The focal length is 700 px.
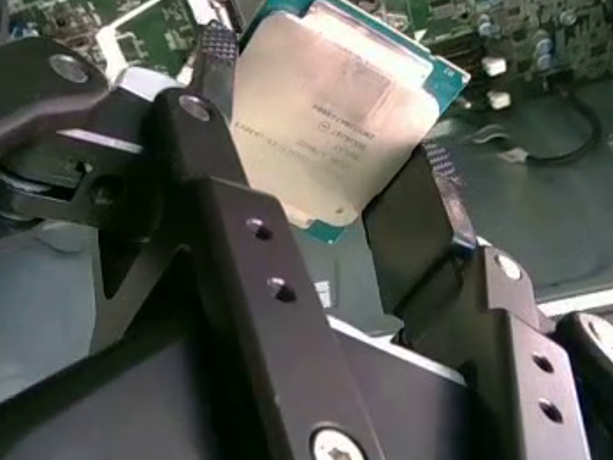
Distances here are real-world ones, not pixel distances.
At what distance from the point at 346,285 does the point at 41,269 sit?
0.181 metres

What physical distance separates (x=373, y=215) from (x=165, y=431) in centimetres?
10.0

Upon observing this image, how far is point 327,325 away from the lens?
0.258ft

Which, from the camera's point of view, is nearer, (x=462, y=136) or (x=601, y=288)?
(x=601, y=288)

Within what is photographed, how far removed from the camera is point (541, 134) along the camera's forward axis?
355mm

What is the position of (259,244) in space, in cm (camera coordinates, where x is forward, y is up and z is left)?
(8.4, -0.2, 0.6)

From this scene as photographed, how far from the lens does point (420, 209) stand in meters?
0.143

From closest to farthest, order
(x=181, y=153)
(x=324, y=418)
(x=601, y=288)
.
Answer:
(x=324, y=418) → (x=181, y=153) → (x=601, y=288)

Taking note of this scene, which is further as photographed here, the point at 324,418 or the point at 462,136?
the point at 462,136

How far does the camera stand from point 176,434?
0.215 feet

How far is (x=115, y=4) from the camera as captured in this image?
0.334 m

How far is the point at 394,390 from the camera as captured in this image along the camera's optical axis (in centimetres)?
8.6

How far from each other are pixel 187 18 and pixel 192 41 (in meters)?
0.012

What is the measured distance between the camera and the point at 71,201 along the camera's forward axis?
101 millimetres

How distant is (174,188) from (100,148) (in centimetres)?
1.4

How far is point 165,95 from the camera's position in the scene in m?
0.108

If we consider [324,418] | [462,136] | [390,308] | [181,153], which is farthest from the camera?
[462,136]

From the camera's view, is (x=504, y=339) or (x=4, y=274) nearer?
(x=504, y=339)

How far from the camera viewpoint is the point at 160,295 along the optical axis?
0.091m

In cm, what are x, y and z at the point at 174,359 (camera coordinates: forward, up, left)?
(7.2, -1.3, 1.4)

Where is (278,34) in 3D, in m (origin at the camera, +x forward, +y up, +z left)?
(0.133, 0.038, 0.005)

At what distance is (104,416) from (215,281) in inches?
0.81
